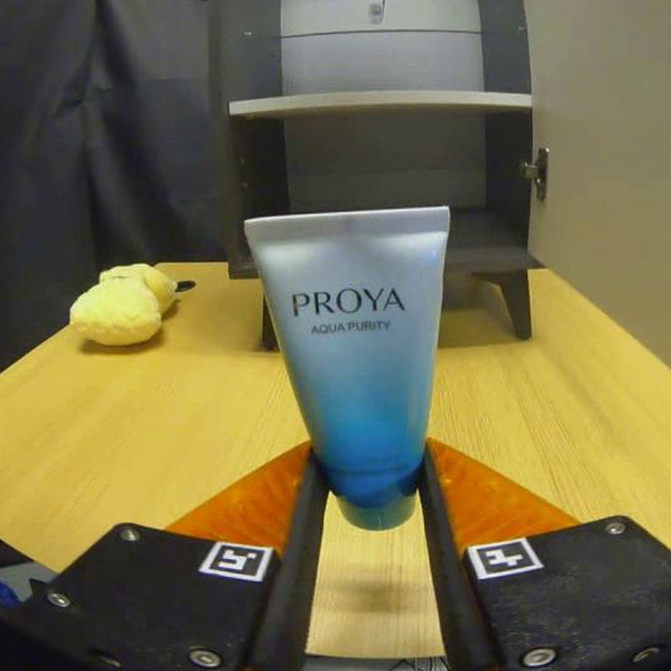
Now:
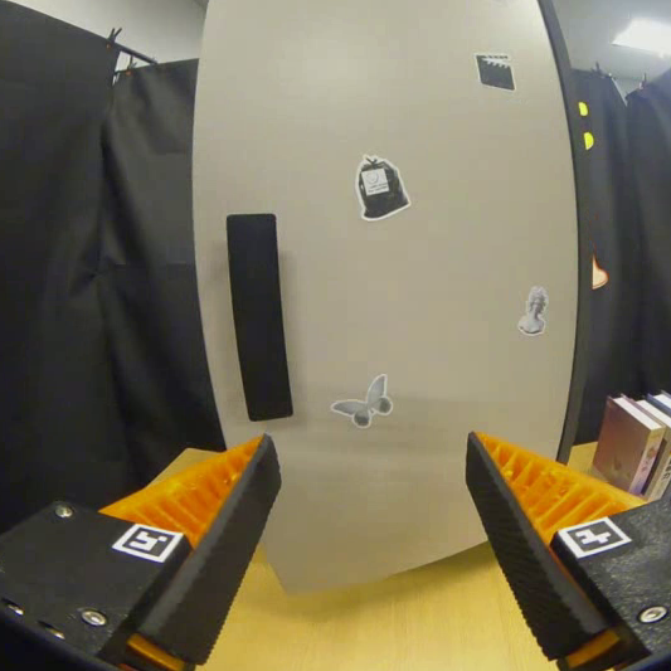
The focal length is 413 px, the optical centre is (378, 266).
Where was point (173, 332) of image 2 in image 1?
[153, 144]
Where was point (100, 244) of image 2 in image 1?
[88, 74]
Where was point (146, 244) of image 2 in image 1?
[134, 66]
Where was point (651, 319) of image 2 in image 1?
hidden
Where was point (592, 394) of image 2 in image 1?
hidden
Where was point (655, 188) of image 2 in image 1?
hidden
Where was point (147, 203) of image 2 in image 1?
[138, 33]
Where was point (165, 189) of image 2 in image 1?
[156, 20]
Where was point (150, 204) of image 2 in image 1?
[140, 33]
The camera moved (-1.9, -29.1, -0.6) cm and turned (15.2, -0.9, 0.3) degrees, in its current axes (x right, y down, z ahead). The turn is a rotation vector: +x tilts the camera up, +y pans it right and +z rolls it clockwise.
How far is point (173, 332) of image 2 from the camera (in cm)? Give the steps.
In image 1: (153, 144)
Lens distortion: too large to triangulate
Estimated depth: about 93.2 cm
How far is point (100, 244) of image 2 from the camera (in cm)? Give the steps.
In image 1: (88, 74)
Lens distortion: too large to triangulate
Estimated depth: about 94.9 cm
